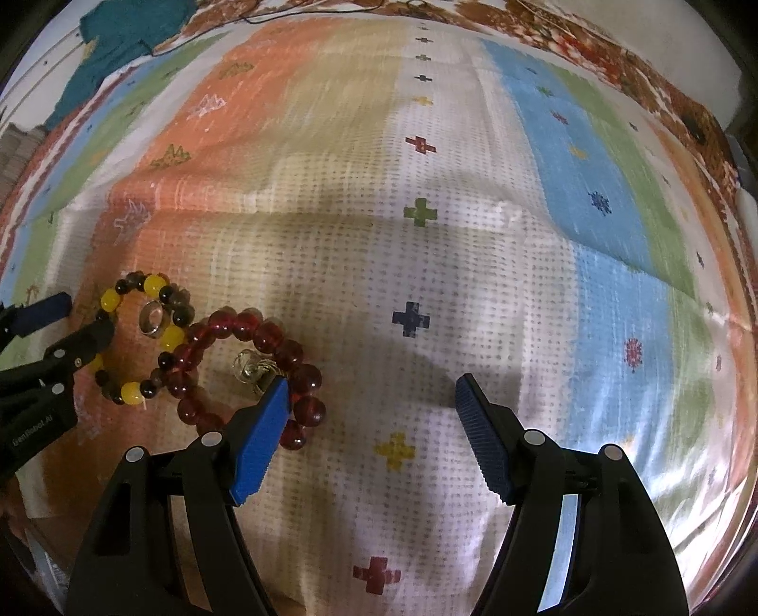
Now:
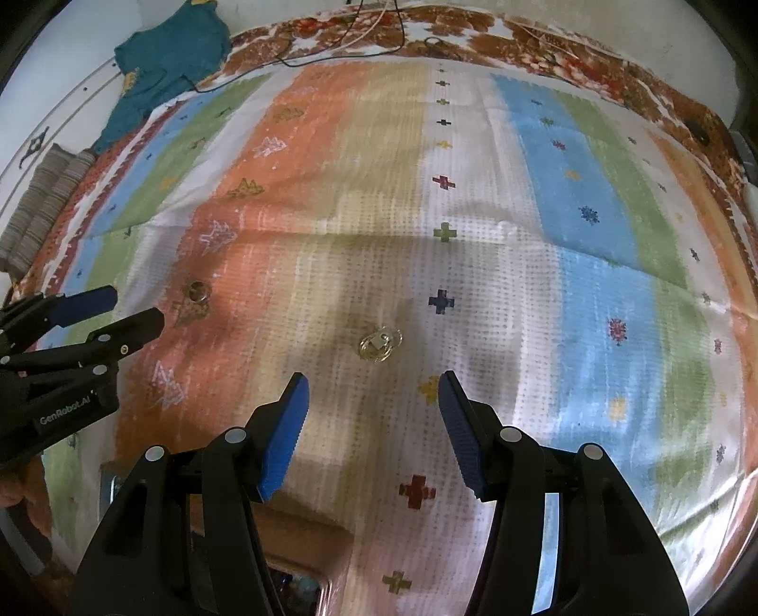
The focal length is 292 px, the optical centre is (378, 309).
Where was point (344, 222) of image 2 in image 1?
[279, 196]
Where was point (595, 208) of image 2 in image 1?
[606, 195]
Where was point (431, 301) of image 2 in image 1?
[396, 318]
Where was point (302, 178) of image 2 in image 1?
[236, 141]
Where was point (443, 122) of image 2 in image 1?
[422, 78]
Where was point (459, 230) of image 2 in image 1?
[441, 210]
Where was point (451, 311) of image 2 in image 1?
[424, 334]
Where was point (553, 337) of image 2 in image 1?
[564, 368]
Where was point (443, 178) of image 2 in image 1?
[420, 140]
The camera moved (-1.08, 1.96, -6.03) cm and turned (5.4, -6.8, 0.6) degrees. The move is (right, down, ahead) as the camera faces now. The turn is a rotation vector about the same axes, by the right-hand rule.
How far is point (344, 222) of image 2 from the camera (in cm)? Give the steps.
Same point in image 1: (279, 196)
Lens distortion: too large to triangulate
Depth by eye ≈ 21.4 cm
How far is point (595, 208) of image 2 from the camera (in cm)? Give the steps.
Same point in image 1: (606, 195)
Lens distortion: too large to triangulate
Depth by eye ≈ 20.9 cm
